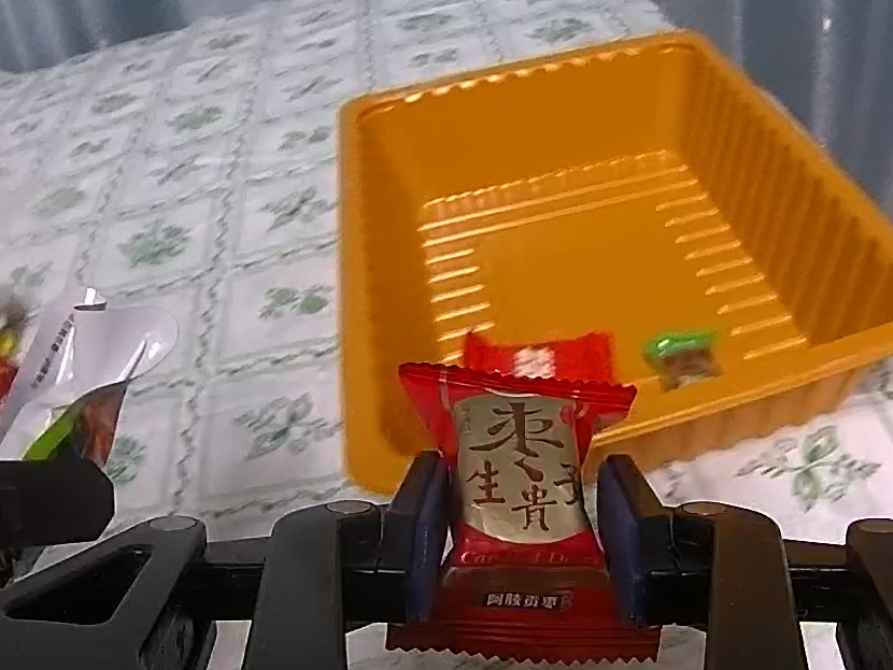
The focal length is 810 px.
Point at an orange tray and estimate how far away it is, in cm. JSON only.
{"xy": [629, 189], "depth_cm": 45.0}
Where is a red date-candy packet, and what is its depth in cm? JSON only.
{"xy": [522, 592], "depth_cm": 11.7}
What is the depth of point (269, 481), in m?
0.32
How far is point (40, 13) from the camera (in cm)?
81.0
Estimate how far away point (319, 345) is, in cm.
38.5
